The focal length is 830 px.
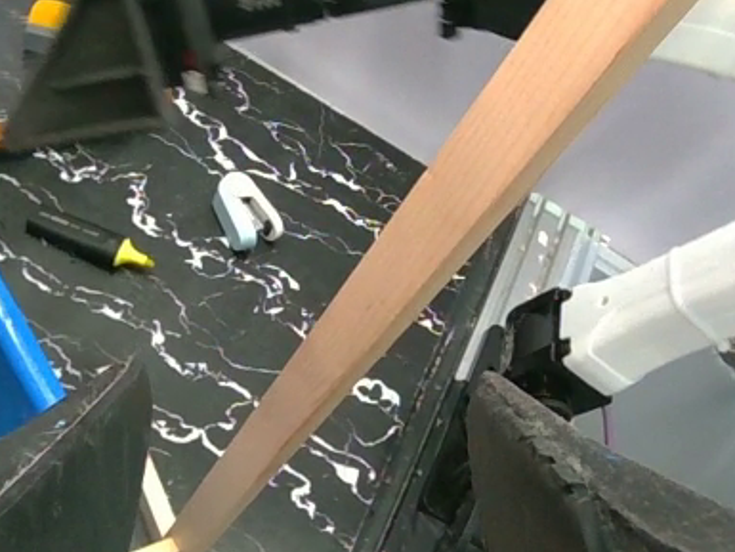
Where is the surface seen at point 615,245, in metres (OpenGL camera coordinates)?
(0.259, 0.032, -0.885)

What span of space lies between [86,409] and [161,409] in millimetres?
492

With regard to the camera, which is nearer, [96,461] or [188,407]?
[96,461]

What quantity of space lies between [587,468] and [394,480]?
0.553 m

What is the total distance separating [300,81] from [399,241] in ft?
2.033

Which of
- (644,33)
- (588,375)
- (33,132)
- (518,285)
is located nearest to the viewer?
(644,33)

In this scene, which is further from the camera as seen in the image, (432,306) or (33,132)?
(432,306)

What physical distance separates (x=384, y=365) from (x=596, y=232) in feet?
1.058

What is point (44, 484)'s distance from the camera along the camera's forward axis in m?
0.089

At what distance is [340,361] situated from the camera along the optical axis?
0.299 metres

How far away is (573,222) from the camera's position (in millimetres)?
877

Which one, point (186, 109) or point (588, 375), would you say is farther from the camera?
point (186, 109)

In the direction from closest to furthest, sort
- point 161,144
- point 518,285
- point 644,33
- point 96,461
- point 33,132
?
point 96,461 < point 644,33 < point 33,132 < point 161,144 < point 518,285

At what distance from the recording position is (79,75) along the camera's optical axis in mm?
341

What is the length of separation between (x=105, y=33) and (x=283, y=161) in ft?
1.436

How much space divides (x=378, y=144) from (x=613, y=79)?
2.130 ft

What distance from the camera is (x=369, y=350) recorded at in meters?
0.288

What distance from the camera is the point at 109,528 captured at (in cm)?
11.7

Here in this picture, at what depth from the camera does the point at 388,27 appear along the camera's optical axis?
2.581 ft

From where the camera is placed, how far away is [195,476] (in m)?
0.567

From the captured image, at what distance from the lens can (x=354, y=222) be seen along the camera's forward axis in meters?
0.763

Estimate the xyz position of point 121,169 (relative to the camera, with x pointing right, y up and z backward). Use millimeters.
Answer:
(-209, 90, -686)

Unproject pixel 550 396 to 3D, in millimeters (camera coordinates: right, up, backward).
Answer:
(127, -84, -583)
